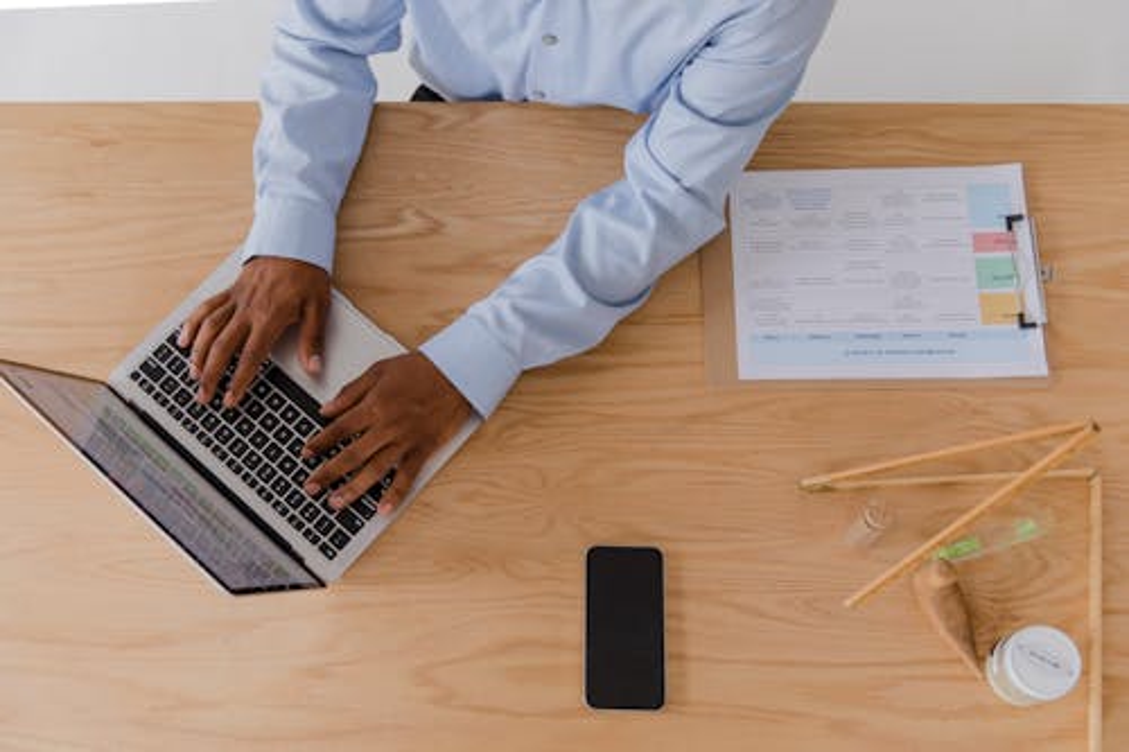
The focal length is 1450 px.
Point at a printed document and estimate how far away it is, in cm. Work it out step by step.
Position in the image: (886, 274)
Edges: (734, 269), (1039, 281)
Size in the image = sqrt((1039 - 734)**2 + (281 - 269)**2) = 305 px
Real size ~ 29.6 cm
Distance = focal length * real size / size in the image = 1450 * 29.6 / 305 = 140.7 cm
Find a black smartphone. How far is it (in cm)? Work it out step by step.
Position in the image: (624, 628)
Edges: (624, 547), (626, 707)
Size in the image = sqrt((626 - 624)**2 + (707 - 547)**2) = 160 px
Real size ~ 14.3 cm
Distance = focal length * real size / size in the image = 1450 * 14.3 / 160 = 129.6 cm
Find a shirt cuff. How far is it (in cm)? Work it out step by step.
Position in the image: (473, 364)
Edges: (443, 330), (504, 396)
Size in the image = sqrt((504 - 443)**2 + (396 - 330)**2) = 90 px
Real size ~ 8.3 cm
Distance = focal length * real size / size in the image = 1450 * 8.3 / 90 = 133.7 cm
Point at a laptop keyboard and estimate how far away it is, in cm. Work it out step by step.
Position in the image: (260, 443)
Edges: (154, 351), (360, 529)
Size in the image = sqrt((360 - 154)**2 + (529 - 351)**2) = 272 px
Real size ~ 25.0 cm
Distance = focal length * real size / size in the image = 1450 * 25.0 / 272 = 133.3 cm
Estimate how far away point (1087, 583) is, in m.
1.307
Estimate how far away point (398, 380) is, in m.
1.332
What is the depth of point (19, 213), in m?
1.418
